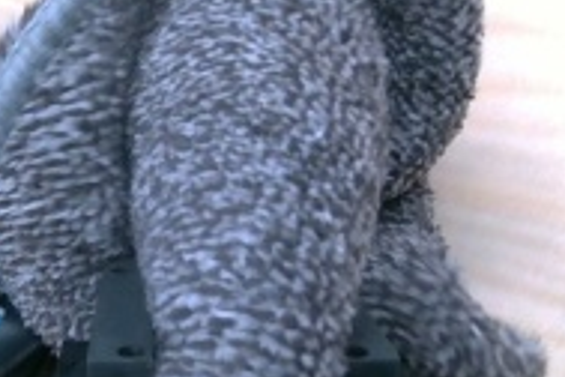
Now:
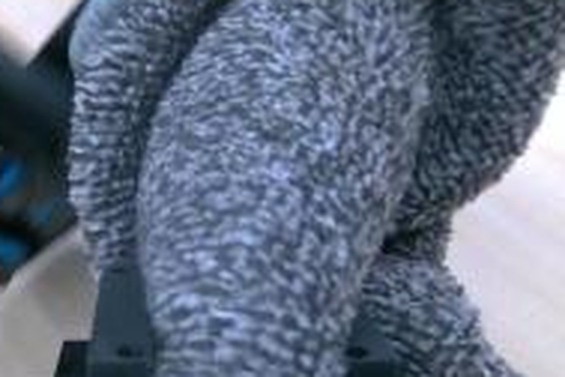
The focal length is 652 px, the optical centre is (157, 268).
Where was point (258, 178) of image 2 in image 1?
moved
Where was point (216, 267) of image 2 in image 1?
moved
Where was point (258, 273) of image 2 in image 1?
moved
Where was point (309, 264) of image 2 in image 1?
moved
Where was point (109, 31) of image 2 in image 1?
moved
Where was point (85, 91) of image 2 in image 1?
moved
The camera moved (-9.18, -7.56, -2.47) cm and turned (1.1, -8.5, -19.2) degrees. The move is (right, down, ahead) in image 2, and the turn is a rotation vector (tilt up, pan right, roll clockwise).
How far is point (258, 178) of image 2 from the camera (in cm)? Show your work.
Same point in image 1: it moved, so can't triangulate
Estimated depth ≈ 7.5 cm
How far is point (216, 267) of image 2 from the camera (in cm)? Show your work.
Same point in image 1: it moved, so can't triangulate
Estimated depth ≈ 7.2 cm
